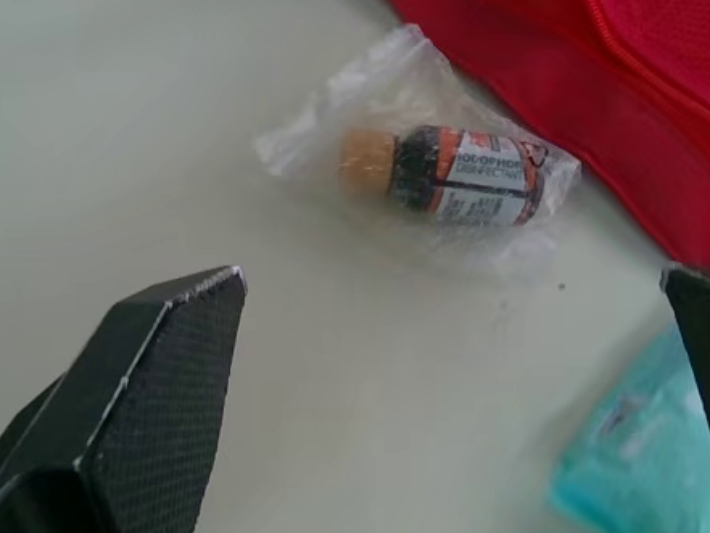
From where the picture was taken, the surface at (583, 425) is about 19cm away.
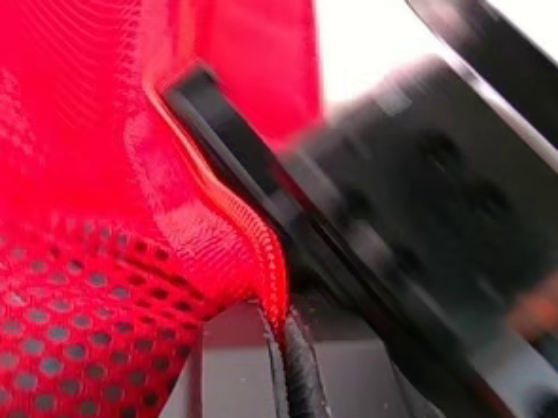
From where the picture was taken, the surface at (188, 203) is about 12cm away.
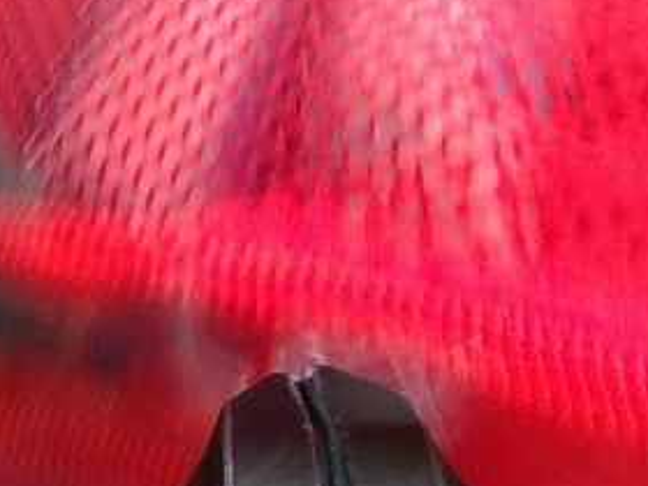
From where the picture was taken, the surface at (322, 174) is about 10cm away.
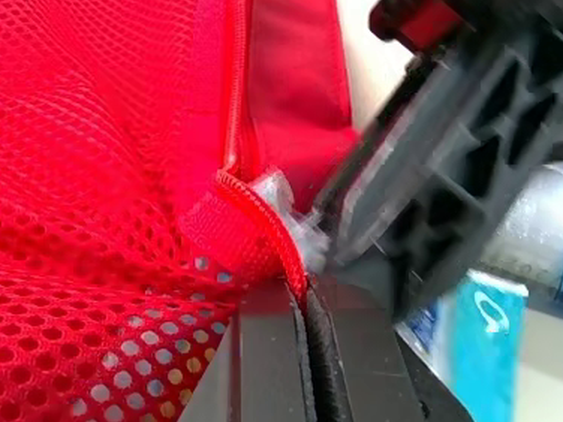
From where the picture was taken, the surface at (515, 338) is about 14cm away.
